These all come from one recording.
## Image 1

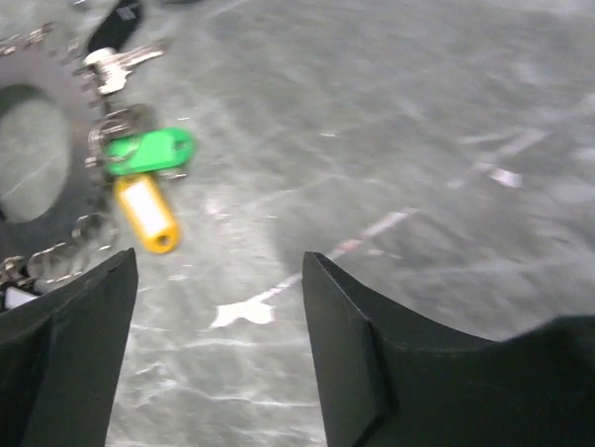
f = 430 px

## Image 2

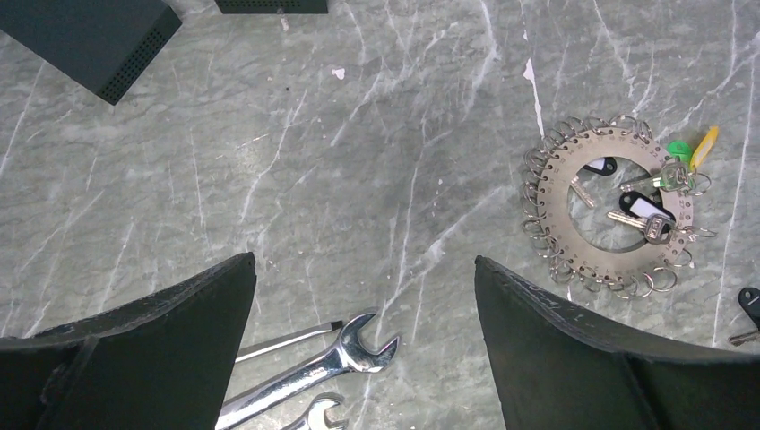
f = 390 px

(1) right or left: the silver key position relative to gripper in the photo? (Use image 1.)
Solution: left
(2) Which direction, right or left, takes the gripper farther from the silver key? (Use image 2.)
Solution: left
